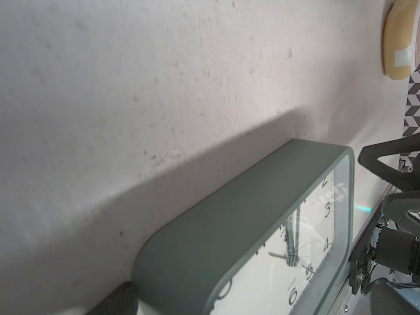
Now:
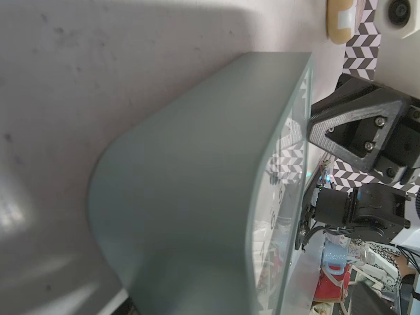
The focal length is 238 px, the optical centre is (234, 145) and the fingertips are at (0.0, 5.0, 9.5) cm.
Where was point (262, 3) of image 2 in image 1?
[309, 73]
